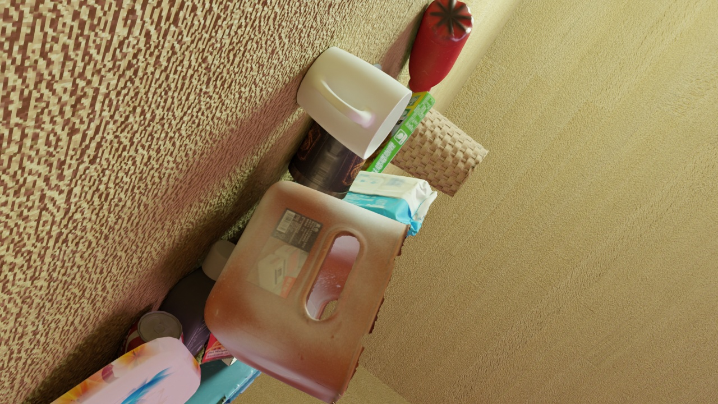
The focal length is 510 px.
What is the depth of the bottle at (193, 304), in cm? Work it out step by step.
Edge pixels: (225, 240), (192, 355)
Physical size ~ 13.7 cm
Apparent size = sqrt((225 - 192)**2 + (355 - 240)**2) = 120 px
Distance = focal length * physical size / apparent size = 510 * 13.7 / 120 = 58.2 cm
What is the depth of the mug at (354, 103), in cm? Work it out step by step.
Edge pixels: (308, 69), (392, 128)
Physical size ~ 9.9 cm
Apparent size = sqrt((392 - 308)**2 + (128 - 69)**2) = 103 px
Distance = focal length * physical size / apparent size = 510 * 9.9 / 103 = 49.0 cm
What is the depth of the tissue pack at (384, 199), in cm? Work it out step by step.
Edge pixels: (357, 175), (426, 214)
Physical size ~ 10.6 cm
Apparent size = sqrt((426 - 357)**2 + (214 - 175)**2) = 79 px
Distance = focal length * physical size / apparent size = 510 * 10.6 / 79 = 68.4 cm
